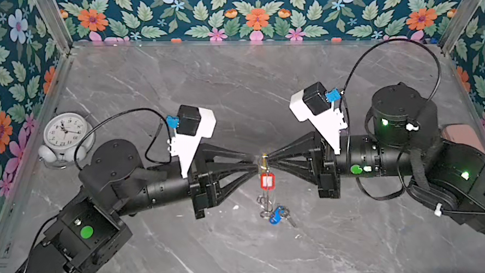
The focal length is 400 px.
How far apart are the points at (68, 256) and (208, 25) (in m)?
0.843
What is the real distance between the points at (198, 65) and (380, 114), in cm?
76.4
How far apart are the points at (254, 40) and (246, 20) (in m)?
0.089
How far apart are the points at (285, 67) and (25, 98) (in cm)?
72.2
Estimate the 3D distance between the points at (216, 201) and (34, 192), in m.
0.590
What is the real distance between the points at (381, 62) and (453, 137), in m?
0.299
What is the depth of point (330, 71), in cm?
117.3
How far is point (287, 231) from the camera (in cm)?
87.7
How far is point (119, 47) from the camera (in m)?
1.239
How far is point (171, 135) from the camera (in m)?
0.525
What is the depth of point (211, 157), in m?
0.581
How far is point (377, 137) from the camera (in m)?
0.506
